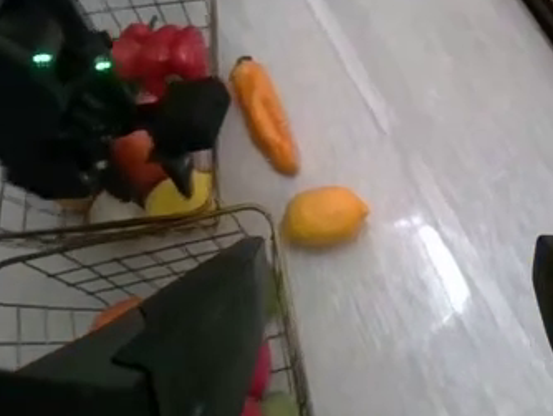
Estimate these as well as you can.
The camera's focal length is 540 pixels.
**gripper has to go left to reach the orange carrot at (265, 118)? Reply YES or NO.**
YES.

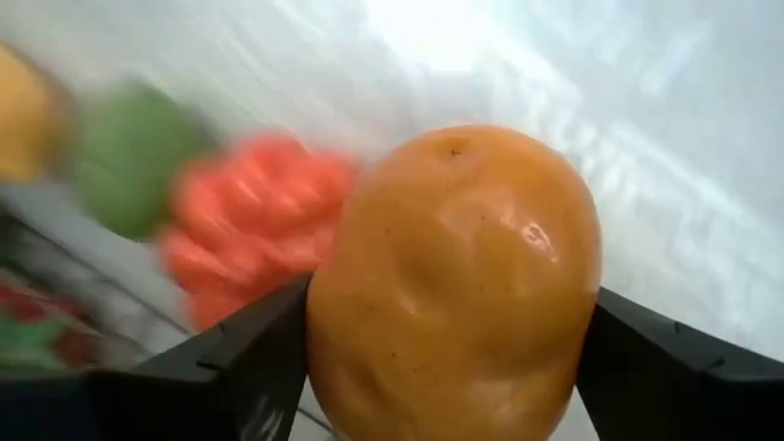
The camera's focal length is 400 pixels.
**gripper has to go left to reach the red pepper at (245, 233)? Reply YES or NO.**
YES.

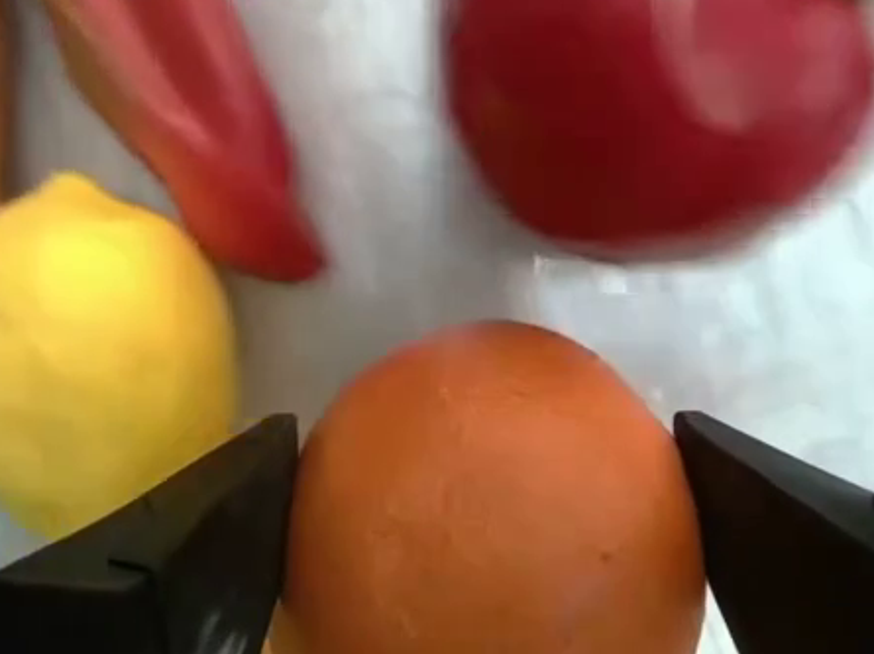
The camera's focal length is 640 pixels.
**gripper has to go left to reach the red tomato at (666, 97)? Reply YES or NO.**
NO.

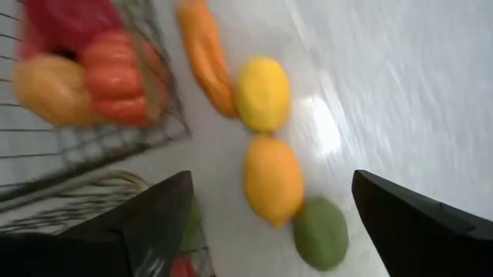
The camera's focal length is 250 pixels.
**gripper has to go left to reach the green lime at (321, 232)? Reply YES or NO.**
NO.

